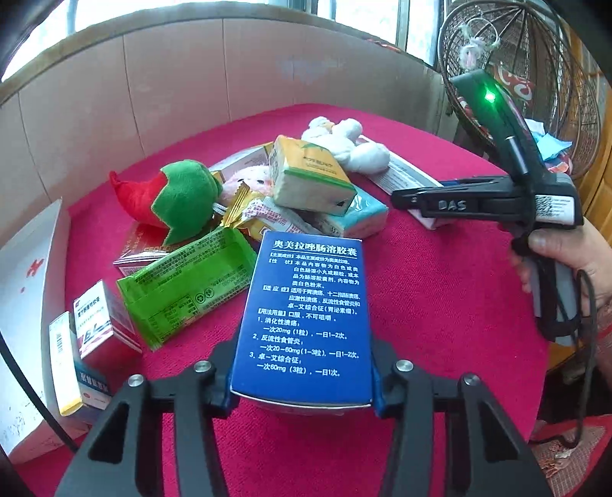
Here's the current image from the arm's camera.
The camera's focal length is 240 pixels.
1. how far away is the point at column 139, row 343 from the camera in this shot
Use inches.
4.8 in
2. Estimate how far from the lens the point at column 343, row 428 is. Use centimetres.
9.8 cm
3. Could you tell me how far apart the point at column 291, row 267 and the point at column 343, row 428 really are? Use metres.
0.092 m
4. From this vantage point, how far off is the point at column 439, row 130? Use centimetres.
156.2 cm
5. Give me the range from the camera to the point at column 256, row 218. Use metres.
0.144 m
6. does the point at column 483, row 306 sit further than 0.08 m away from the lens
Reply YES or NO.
YES
